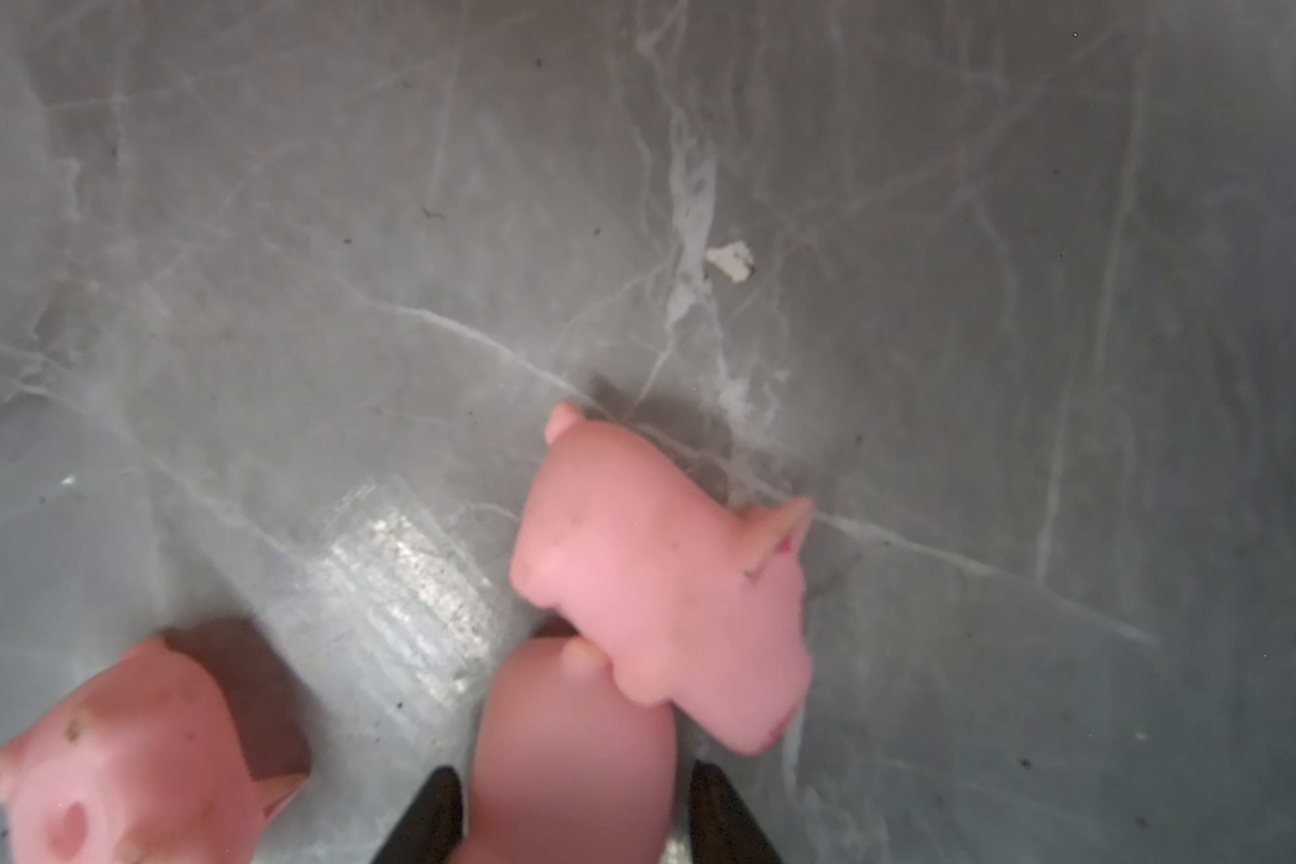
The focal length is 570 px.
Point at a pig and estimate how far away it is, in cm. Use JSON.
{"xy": [566, 822], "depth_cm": 7.5}
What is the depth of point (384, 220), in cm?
9.9
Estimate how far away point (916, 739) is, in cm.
9.7
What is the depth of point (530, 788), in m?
0.08
